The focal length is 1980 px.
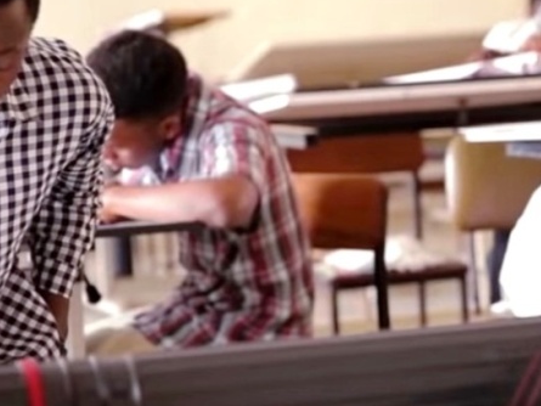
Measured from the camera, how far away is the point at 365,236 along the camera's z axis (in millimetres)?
3622

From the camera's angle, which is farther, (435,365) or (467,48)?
(467,48)

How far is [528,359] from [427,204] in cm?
815

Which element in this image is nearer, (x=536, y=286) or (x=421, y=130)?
(x=536, y=286)

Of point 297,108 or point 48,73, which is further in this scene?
point 297,108

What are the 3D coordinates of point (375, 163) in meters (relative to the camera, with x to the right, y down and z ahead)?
(0.27, -0.10, 5.08)

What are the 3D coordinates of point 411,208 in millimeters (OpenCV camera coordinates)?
(640, 25, 8979)

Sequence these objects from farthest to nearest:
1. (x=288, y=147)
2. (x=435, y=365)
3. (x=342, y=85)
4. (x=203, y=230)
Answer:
(x=342, y=85)
(x=288, y=147)
(x=203, y=230)
(x=435, y=365)

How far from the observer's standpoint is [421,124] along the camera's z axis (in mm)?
4874

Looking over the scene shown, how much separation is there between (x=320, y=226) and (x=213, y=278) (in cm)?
30

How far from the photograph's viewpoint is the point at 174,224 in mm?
3246

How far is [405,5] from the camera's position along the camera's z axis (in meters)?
10.3

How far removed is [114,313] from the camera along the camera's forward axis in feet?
13.5

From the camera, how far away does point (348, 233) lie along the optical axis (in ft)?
11.9

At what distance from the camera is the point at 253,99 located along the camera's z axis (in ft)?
16.8

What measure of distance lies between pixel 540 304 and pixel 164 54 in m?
1.04

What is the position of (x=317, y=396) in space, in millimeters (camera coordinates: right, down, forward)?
(36, 148, 1511)

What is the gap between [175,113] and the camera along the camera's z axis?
3382 millimetres

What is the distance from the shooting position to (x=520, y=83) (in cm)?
497

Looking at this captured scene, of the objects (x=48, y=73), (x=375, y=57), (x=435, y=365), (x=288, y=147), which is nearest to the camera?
(x=435, y=365)

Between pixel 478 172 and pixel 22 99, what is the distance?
8.25 ft

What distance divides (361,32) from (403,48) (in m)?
2.20

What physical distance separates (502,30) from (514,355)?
4.29 meters
